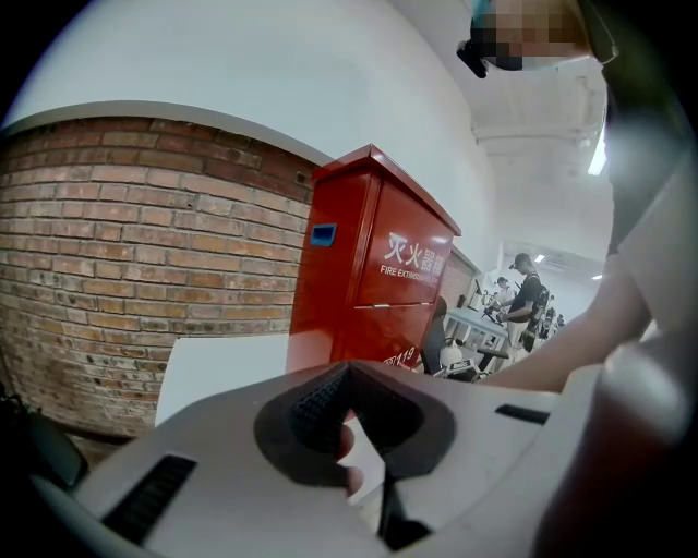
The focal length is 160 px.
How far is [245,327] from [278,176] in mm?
567

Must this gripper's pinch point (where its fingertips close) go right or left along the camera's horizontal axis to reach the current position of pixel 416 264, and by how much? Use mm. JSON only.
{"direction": "right", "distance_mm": 125}

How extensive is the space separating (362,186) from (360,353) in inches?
10.41

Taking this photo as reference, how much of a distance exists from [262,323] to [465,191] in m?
1.77

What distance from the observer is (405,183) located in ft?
0.73

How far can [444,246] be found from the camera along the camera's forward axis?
0.36 m

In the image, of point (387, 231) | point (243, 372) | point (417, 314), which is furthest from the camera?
point (243, 372)

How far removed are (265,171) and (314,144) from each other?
0.627ft

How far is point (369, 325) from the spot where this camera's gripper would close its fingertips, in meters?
0.16

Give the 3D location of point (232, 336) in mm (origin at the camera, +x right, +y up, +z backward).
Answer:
(-430, -214, -530)

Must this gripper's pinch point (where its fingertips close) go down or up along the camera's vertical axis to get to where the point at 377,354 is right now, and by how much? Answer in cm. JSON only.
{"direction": "down", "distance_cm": 9.6}

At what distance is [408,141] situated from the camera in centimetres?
63.1

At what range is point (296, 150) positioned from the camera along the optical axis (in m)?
0.44

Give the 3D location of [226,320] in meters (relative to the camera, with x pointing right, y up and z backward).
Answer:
(-0.434, -0.150, -0.506)

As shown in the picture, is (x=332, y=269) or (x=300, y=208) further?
(x=300, y=208)

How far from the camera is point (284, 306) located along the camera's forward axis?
636 mm

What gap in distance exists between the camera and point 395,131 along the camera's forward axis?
1.869 ft

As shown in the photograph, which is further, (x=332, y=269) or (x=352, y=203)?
(x=332, y=269)

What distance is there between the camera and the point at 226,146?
364 millimetres

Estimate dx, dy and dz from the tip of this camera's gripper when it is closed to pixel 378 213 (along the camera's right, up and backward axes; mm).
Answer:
(36, 147, -110)

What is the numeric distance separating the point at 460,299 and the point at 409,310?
2658 mm

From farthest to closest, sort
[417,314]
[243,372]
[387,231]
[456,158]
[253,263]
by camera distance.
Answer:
[456,158] → [253,263] → [243,372] → [417,314] → [387,231]

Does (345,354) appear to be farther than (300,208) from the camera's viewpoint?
No

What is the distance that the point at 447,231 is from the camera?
0.36 metres

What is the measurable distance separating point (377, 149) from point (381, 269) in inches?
6.65

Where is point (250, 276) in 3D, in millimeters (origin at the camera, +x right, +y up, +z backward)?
(-340, 11, -530)

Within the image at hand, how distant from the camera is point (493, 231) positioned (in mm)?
2338
